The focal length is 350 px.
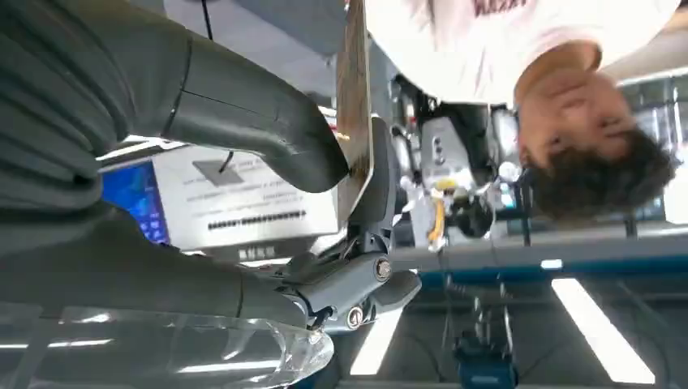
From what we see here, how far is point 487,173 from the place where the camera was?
159.5cm

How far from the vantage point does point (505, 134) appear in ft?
5.20

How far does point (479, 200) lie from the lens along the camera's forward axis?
169.8cm

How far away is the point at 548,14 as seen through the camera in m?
0.58

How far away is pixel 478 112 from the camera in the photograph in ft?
5.20

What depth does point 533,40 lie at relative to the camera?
606mm
